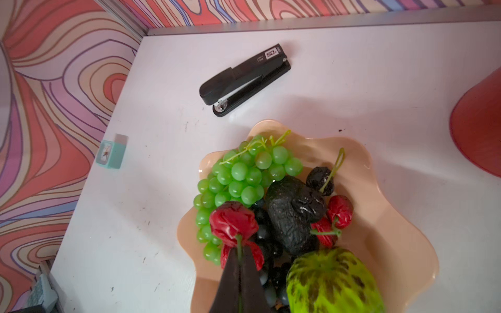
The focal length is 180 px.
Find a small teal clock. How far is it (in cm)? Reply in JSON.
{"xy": [112, 150], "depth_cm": 42.6}
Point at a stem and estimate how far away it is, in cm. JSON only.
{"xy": [341, 154], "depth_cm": 17.3}
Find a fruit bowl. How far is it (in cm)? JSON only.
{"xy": [383, 239], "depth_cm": 16.0}
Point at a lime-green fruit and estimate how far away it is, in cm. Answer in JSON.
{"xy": [331, 283], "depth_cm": 13.3}
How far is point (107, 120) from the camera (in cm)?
57.1
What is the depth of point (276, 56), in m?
0.264
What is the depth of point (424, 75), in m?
0.209
